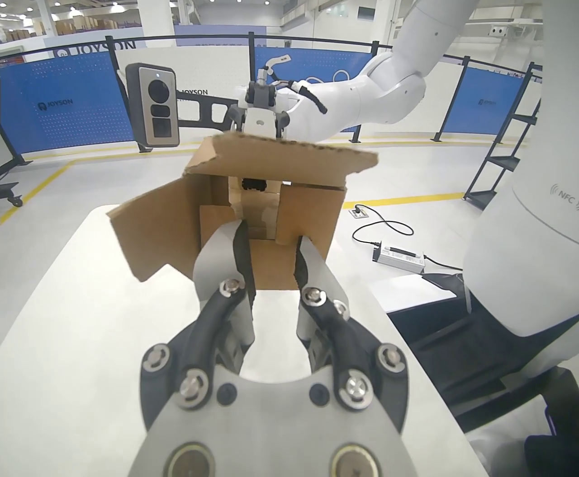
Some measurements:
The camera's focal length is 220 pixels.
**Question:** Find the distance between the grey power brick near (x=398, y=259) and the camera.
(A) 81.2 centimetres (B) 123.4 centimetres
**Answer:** B

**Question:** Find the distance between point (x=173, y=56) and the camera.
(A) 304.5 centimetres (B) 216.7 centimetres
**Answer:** B

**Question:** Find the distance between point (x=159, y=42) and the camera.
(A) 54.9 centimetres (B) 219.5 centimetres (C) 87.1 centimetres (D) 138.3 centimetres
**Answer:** B

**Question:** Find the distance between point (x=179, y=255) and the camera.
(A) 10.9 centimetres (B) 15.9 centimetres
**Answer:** A

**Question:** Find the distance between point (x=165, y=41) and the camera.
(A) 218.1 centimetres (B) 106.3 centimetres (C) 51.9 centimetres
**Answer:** A

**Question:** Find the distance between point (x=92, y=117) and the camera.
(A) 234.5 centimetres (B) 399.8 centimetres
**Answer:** A

